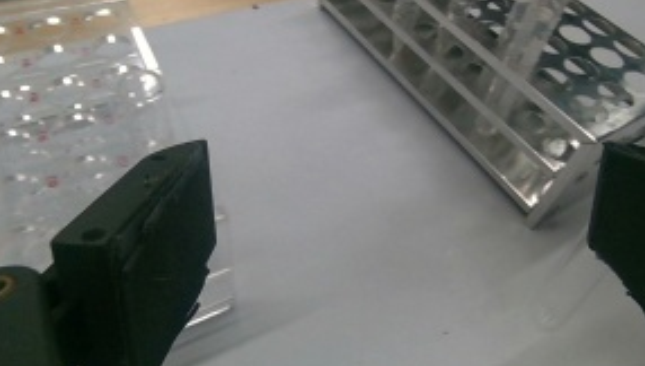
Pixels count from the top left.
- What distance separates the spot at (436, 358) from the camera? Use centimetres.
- 22.4 cm.
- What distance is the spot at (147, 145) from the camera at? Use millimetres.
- 197 mm.
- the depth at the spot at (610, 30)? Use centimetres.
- 28.1 cm.
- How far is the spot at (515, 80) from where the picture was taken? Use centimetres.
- 24.6 cm.
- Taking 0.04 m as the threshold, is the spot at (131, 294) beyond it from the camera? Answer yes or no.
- Yes.
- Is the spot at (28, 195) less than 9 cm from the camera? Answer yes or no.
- No.
